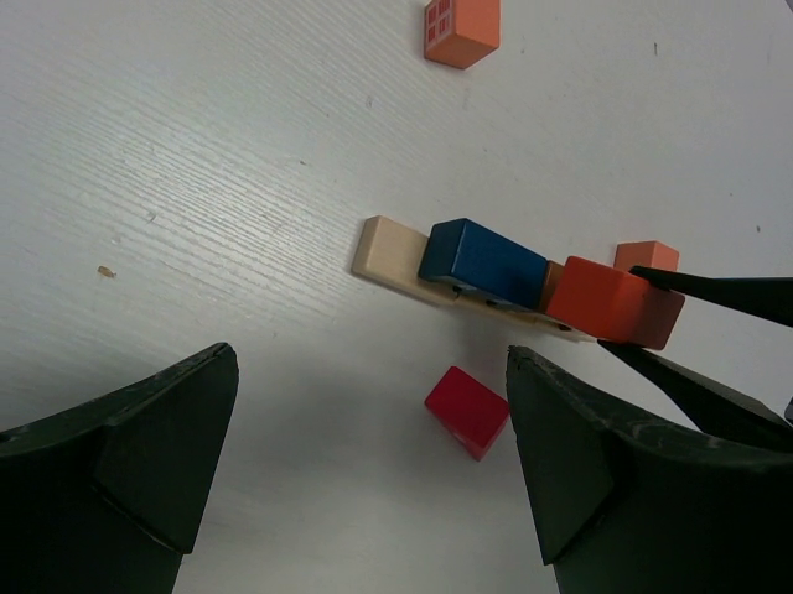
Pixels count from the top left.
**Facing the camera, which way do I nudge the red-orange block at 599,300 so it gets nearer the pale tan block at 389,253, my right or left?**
right

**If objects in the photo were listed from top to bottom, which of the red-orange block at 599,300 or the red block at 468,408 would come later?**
the red block

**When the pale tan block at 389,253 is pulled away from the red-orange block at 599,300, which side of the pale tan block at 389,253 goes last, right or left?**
right

